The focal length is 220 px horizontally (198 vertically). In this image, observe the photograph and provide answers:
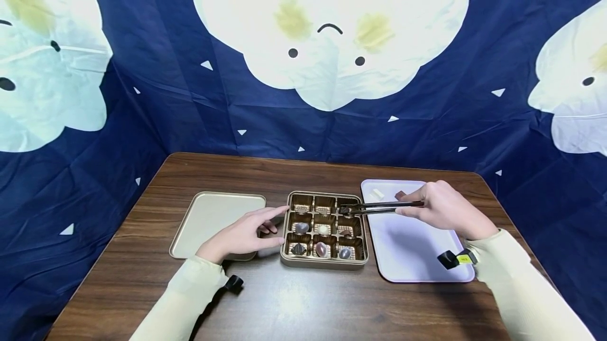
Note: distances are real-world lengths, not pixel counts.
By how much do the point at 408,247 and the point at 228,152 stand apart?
0.589 metres

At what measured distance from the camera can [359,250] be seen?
0.508 m

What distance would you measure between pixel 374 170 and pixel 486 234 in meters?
0.393

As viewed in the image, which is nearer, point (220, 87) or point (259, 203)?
point (220, 87)

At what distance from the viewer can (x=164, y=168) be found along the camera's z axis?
650 millimetres

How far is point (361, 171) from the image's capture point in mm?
700

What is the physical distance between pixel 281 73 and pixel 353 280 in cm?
52.0

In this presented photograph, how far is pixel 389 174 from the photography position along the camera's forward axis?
2.295 ft

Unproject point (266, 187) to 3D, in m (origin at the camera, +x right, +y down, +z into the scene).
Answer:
(-0.128, 0.054, 0.634)

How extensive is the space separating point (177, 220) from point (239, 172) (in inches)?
8.22

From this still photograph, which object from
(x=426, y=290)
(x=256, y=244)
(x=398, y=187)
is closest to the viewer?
(x=256, y=244)

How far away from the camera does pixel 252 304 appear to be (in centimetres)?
43.5

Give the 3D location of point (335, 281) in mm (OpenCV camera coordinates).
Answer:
(52, 264, 477)

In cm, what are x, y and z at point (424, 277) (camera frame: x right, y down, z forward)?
(25.2, 26.4, 49.5)

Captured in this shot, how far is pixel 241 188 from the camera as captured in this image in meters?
0.620

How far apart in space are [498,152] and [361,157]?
39.9 centimetres

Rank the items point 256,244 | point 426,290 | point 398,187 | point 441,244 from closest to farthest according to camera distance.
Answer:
point 256,244 → point 426,290 → point 441,244 → point 398,187

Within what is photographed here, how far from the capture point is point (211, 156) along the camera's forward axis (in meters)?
0.700

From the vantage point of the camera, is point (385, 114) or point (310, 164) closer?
point (385, 114)

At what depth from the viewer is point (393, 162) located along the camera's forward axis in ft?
2.337

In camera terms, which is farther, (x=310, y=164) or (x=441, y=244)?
(x=310, y=164)

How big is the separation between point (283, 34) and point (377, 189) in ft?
1.570

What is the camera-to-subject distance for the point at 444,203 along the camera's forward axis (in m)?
0.373
